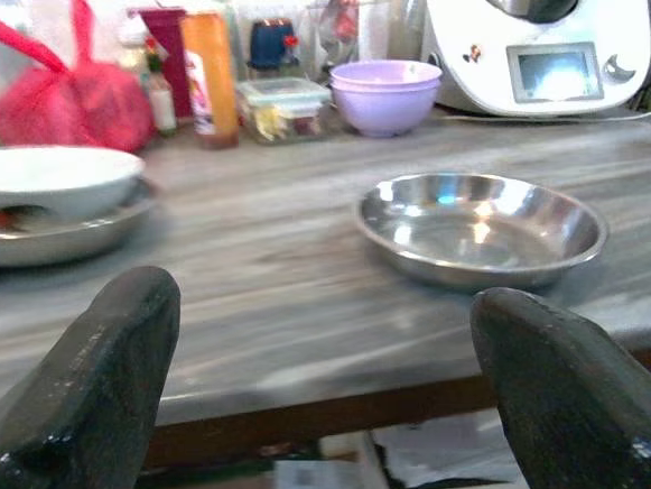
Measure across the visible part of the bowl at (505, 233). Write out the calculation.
Physical size: about 15.0 cm
Endpoints: (358, 225), (606, 239)
Apparent size = sqrt((606 - 358)^2 + (239 - 225)^2) = 248 px
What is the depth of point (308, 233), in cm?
36.2
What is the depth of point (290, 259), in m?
0.328
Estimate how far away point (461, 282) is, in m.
0.267
